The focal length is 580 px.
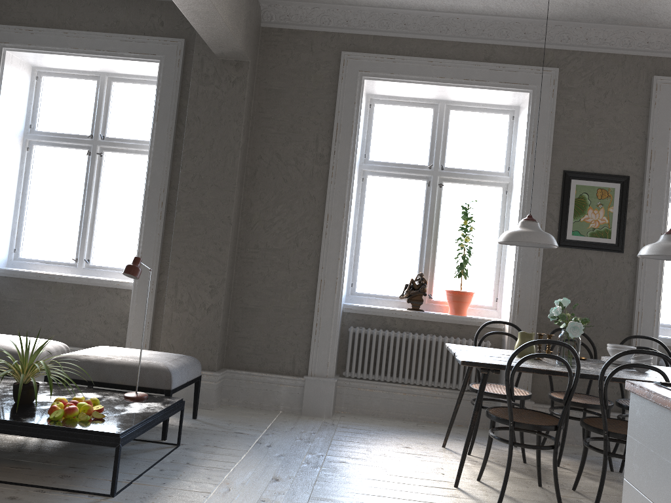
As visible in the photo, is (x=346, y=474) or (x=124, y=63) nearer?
(x=346, y=474)

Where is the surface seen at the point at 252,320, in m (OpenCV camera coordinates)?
(-0.88, 0.56, 4.74)

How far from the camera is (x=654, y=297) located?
4.54 meters

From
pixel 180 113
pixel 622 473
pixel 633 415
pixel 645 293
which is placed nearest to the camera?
pixel 633 415

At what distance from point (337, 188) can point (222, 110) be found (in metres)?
1.10

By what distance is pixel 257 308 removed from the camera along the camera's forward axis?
15.5 feet

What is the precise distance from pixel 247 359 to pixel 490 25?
11.0ft

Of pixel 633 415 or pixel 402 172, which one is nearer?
pixel 633 415

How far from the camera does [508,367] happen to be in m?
3.10

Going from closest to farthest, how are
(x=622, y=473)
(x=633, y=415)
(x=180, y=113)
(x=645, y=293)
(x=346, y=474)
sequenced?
(x=633, y=415) < (x=346, y=474) < (x=622, y=473) < (x=645, y=293) < (x=180, y=113)

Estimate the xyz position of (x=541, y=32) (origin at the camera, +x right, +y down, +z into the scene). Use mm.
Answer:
(1462, -1770, 4687)

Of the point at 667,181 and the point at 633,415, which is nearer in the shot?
the point at 633,415

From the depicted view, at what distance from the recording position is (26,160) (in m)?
5.32

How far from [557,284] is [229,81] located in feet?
10.1

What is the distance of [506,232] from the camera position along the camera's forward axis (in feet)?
12.1

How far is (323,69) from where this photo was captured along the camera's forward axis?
15.8ft

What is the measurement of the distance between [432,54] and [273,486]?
3.49m

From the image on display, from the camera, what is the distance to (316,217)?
475 centimetres

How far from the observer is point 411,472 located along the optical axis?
3502 mm

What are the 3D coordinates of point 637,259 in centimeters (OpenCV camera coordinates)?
(219, 6, 459)

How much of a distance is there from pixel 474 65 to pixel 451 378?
8.46 feet

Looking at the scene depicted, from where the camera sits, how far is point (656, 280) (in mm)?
4546

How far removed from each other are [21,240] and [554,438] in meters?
4.79
